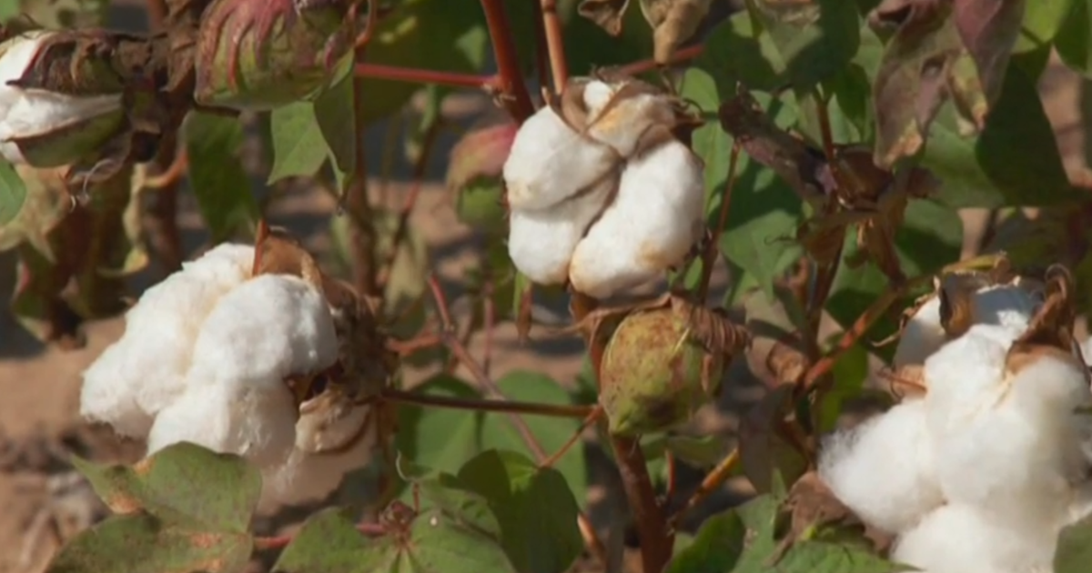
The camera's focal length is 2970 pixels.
**How far is it from point (65,110) over to the open cotton boll near (158,343)?
A: 157 mm B: 61 mm C: 98 mm D: 38 mm**
B

**I'm checking: the green cotton pod near (655,373) further than 1500 mm from the camera?
A: Yes B: No**
B

**What's the depth of the plant stem near (490,404) in this frame?
A: 184 mm B: 775 mm C: 378 mm D: 1591 mm**
B

**How far off is the open cotton boll near (158,343) from whoever took this picture?
A: 724 mm B: 1391 mm**
A

**How far back from the lens is point (770,144)?
A: 715 mm B: 1143 mm**
A

